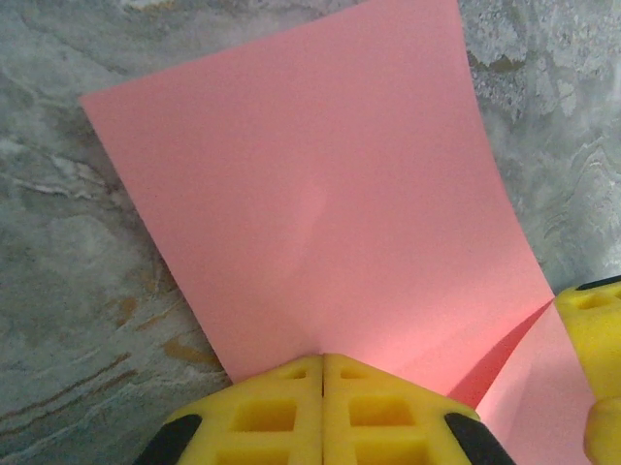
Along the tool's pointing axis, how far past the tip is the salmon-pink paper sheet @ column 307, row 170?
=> 0.013 m
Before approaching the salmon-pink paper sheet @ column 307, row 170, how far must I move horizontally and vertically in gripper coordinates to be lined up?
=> left 0.003 m, up 0.048 m
